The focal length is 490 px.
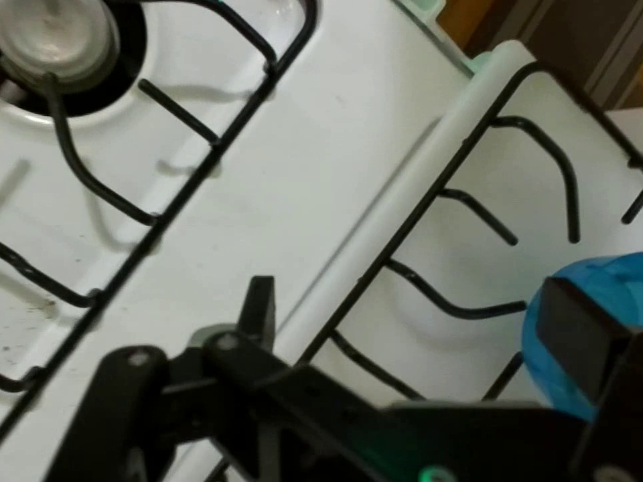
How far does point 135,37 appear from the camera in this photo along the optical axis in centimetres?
29.6

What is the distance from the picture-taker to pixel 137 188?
12.05 inches

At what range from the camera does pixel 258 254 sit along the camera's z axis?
12.44 inches

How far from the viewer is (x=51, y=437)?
297mm

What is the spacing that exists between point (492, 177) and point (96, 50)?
0.261 meters

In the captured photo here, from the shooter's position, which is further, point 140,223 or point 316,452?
point 140,223

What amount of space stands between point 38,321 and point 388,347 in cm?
22.8

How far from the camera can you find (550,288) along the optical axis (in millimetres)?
154

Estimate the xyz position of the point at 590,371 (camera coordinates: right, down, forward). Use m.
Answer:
(0.072, 0.035, 0.132)

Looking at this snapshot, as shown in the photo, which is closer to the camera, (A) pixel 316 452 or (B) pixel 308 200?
(A) pixel 316 452

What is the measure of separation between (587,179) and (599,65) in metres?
1.260

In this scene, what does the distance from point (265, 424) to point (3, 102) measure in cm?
28.0

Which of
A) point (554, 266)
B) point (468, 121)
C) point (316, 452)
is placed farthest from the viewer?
point (554, 266)

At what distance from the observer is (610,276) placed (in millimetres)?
291

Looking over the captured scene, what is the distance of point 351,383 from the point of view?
13.33 inches

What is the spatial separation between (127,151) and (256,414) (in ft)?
0.817

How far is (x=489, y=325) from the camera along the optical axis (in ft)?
1.173

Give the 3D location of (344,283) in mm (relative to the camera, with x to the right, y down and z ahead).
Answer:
(15, 28, 325)

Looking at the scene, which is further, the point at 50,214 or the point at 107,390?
the point at 50,214

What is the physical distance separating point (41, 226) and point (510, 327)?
1.060 feet

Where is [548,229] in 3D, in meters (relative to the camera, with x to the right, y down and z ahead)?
(0.163, -0.008, 0.356)

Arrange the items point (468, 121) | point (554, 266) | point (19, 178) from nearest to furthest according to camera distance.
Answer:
point (19, 178) → point (468, 121) → point (554, 266)

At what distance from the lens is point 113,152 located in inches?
11.83
